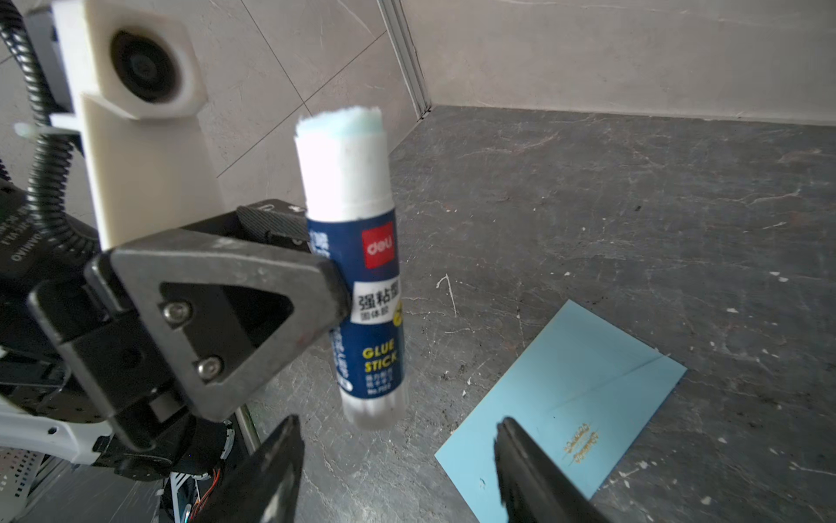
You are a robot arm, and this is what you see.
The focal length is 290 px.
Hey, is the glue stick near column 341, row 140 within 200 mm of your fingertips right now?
yep
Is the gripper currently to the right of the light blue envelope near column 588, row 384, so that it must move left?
nope
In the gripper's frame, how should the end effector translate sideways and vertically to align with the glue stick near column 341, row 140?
Left by 1.3 cm, then up by 8.0 cm.
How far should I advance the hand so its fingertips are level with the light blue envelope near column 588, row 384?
About 14.0 cm.
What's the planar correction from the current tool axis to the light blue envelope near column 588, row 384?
Right by 18.5 cm, then down by 13.9 cm.
